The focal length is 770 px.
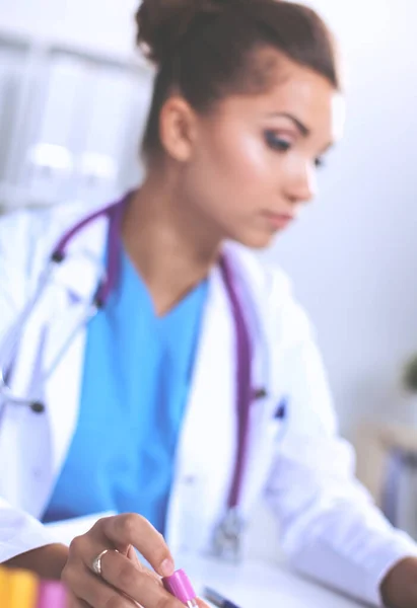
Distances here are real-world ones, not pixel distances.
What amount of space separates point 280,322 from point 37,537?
0.49 metres

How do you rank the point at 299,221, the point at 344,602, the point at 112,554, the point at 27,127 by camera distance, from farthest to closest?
the point at 299,221, the point at 27,127, the point at 344,602, the point at 112,554

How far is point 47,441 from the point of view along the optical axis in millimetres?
741

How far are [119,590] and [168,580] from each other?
0.10 feet

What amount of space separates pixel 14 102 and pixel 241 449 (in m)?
0.89

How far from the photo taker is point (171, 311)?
89 centimetres

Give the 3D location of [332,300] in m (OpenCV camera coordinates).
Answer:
(0.28, -0.01, 1.78)

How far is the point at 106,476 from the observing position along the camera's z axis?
77cm

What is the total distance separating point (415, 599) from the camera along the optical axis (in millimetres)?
674

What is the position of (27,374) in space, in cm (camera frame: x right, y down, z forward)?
(-18, 7, 76)

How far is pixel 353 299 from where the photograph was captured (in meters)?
1.79

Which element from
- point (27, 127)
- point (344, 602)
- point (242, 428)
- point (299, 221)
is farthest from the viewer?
point (299, 221)

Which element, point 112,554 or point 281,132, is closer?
point 112,554

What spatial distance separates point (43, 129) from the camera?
55.9 inches

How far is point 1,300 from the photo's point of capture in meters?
0.75

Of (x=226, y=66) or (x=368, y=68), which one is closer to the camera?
(x=226, y=66)

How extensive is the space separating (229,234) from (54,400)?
26 cm

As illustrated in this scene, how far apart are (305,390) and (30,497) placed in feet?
1.13

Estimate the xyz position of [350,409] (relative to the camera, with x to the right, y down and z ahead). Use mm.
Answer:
(331, 247, 1800)

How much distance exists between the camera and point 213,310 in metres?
0.90

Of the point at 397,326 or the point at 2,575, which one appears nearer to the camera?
the point at 2,575

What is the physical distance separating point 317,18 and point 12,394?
50cm

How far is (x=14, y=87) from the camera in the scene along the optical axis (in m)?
1.46
